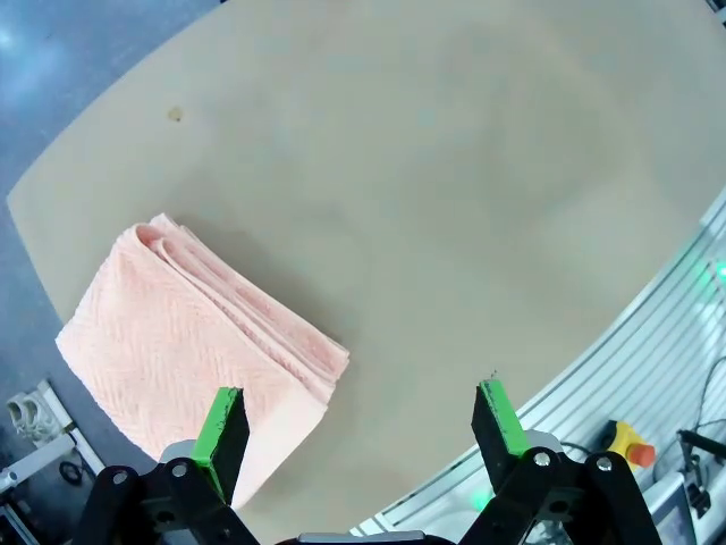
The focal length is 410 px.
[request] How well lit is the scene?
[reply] The scene is brightly and fairly evenly lit, with only soft shadows.
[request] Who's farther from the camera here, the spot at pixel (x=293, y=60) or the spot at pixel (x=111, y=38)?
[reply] spot at pixel (x=111, y=38)
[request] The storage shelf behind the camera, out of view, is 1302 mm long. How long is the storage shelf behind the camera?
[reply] 1302 mm
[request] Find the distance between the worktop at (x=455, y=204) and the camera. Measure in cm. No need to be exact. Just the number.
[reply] 42
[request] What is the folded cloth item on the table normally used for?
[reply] Drying things
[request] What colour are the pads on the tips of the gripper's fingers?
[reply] Green
